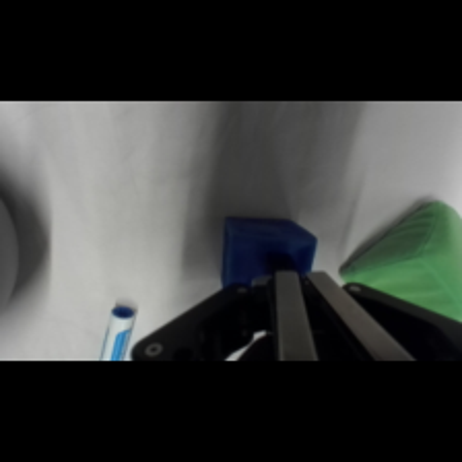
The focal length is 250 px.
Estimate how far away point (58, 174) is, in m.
0.186
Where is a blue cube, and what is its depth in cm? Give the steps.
Pixel: (258, 246)
Edges: (223, 251), (314, 251)
Span in pixels = 314 - 223 = 91 px
Real span ≈ 5.7 cm
Distance = focal length * real span / span in pixels = 250 * 5.7 / 91 = 15.7 cm
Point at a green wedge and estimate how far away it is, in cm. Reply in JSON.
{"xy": [413, 258], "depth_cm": 18.1}
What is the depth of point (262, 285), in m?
0.119
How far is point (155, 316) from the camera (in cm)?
21.7
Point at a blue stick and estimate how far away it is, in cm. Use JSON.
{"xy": [120, 328], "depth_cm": 20.1}
